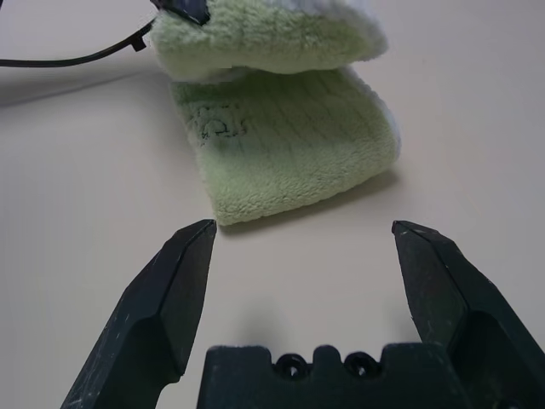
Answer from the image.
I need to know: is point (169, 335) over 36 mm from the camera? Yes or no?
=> yes
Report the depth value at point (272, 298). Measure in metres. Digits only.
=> 0.170
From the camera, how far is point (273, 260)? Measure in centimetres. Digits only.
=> 18.5
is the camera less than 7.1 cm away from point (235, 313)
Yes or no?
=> no
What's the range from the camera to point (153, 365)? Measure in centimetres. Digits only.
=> 8.0
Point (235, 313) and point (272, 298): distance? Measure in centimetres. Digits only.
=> 2.0
